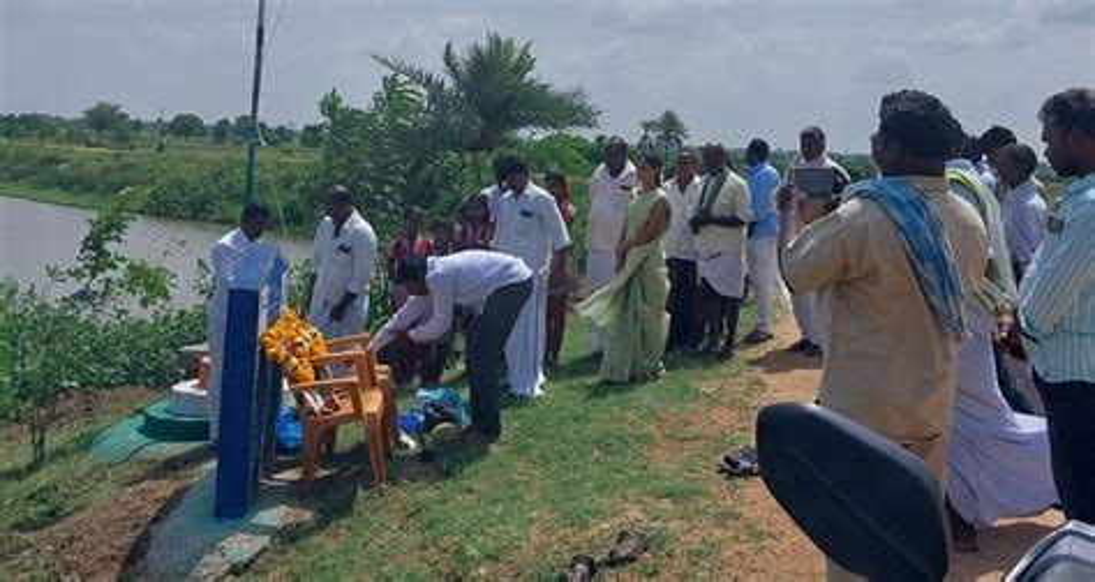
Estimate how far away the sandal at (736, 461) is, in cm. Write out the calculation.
Edges: (718, 464), (758, 464)
True size ≈ 19.8 cm
Size in pixels = 758 − 718 = 40 px
Focal length ≈ 1220 px
Depth = focal length × true size / size in pixels = 1220 × 19.8 / 40 = 603.9 cm
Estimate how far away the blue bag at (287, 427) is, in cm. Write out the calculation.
Edges: (288, 405), (288, 454)
True size ≈ 29.5 cm
Size in pixels = 454 − 405 = 49 px
Depth = focal length × true size / size in pixels = 1220 × 29.5 / 49 = 734.5 cm
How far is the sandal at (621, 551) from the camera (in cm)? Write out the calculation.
Edges: (639, 530), (613, 567)
True size ≈ 19.1 cm
Size in pixels = √((639 − 613)² + (567 − 530)²) = 45 px
Depth = focal length × true size / size in pixels = 1220 × 19.1 / 45 = 517.8 cm
